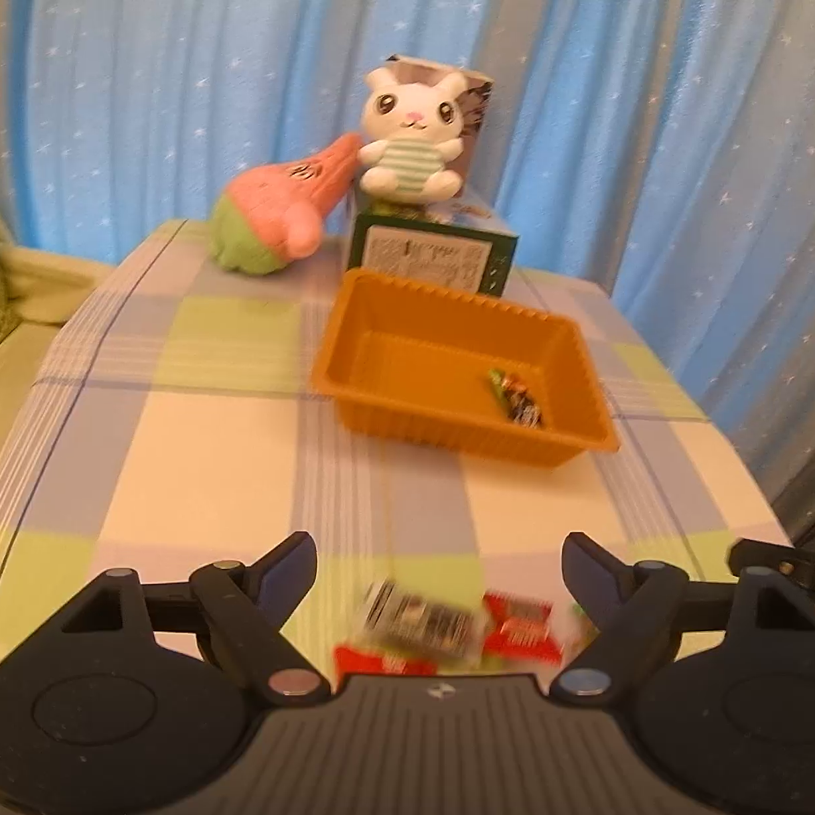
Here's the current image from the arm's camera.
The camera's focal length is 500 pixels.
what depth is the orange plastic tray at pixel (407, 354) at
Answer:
54.4 centimetres.
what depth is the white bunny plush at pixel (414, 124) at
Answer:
50.6 centimetres.
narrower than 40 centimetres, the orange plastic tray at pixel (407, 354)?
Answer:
Yes.
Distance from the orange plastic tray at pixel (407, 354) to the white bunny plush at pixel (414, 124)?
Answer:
27.5 centimetres.
